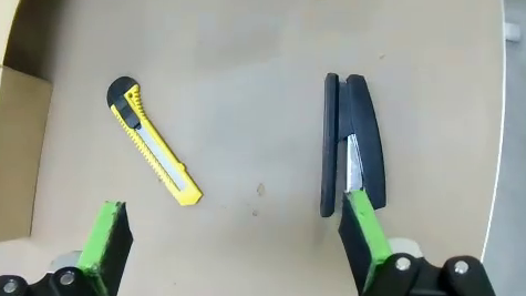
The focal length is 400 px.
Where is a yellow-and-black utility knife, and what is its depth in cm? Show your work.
Pixel: (123, 91)
Opposite edges: (115, 81), (187, 204)
Apparent size = sqrt((187 - 115)^2 + (204 - 81)^2) = 143 px
Physical size ≈ 14.2 cm
Distance from the camera = focal length * physical size / apparent size = 400 * 14.2 / 143 = 39.7 cm
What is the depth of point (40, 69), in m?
0.439
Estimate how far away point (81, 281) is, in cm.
8.9
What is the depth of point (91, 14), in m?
0.433
